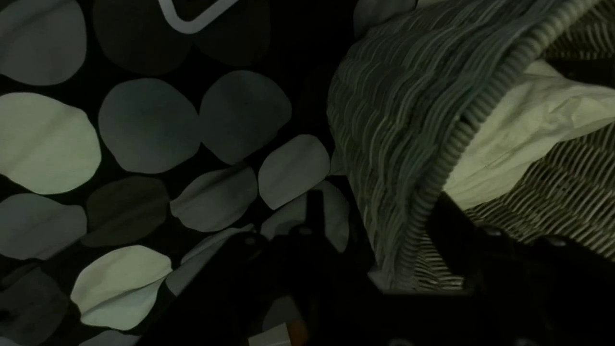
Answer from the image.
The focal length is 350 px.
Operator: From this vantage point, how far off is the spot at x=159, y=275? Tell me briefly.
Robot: The depth of the spot at x=159, y=275 is 41.8 cm.
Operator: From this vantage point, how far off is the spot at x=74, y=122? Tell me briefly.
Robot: The depth of the spot at x=74, y=122 is 32.6 cm.
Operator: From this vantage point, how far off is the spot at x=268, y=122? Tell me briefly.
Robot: The depth of the spot at x=268, y=122 is 37.8 cm.
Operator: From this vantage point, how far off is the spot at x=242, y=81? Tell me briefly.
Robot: The depth of the spot at x=242, y=81 is 35.0 cm.
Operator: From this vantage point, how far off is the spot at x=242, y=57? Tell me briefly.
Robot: The depth of the spot at x=242, y=57 is 34.3 cm.
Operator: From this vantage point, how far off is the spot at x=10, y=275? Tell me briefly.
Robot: The depth of the spot at x=10, y=275 is 39.2 cm.
